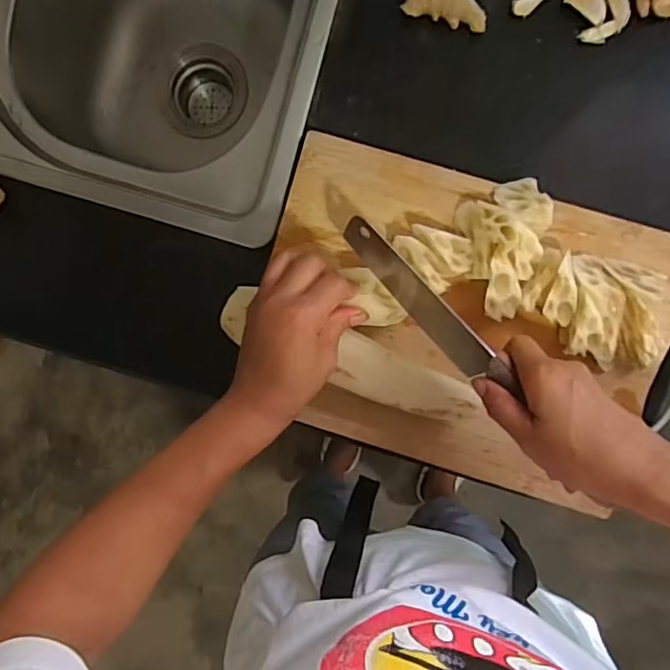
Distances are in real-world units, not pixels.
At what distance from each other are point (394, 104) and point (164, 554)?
1.306ft

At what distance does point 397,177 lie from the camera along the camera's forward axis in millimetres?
473

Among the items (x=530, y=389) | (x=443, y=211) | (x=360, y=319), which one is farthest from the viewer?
(x=443, y=211)

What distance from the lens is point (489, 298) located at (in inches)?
17.76

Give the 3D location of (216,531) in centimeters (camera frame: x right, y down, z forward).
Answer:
(-28.4, 46.8, 130.3)

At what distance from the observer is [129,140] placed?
665 mm

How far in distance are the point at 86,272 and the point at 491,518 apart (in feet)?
3.447

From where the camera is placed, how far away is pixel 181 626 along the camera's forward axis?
127.8 cm

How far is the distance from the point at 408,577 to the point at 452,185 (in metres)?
0.310

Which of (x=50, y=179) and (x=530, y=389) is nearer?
(x=530, y=389)

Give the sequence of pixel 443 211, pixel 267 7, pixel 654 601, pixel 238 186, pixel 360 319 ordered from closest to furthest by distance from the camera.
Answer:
pixel 360 319, pixel 443 211, pixel 238 186, pixel 267 7, pixel 654 601

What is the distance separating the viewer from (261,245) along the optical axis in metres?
0.497

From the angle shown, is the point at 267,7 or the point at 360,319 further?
the point at 267,7

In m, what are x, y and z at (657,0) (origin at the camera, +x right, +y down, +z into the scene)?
(0.250, -0.259, 0.460)

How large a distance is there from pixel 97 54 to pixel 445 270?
1.537 feet

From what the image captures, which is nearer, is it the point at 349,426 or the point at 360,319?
the point at 360,319

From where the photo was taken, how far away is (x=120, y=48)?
25.49 inches

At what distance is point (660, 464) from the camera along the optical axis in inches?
12.46

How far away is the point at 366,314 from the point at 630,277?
21.3cm

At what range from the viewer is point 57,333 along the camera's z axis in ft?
1.636

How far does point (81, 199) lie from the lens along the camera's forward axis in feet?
1.674

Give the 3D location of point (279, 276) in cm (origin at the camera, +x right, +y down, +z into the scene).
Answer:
(-4.0, -4.0, 39.3)

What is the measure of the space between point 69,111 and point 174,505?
0.461m
